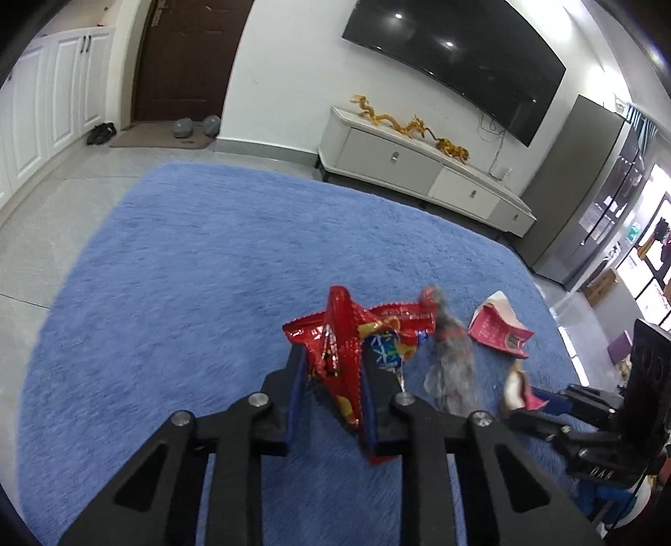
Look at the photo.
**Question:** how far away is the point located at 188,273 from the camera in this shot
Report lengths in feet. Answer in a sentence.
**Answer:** It's 0.5 feet away.

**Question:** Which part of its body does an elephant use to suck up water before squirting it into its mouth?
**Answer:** An elephant uses its trunk.

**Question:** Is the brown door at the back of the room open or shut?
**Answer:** Shut

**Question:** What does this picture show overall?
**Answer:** A robot gripper holds a shiny red wrapper over a blue fabric-like surface, with a living room containing a wall-mounted TV, a low cabinet and a fridge behind it.

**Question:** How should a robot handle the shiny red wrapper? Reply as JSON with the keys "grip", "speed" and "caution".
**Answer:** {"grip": "gentle but secure pinch", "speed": "slow", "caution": "avoid squeezing hard, as the thin wrapper could tear or slip"}

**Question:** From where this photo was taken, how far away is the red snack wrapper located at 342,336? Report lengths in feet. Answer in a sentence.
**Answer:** The red snack wrapper located at 342,336 sits about 0.3 feet away.

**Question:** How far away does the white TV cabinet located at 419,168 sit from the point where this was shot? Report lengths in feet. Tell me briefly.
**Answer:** 4.1 feet, roughly.

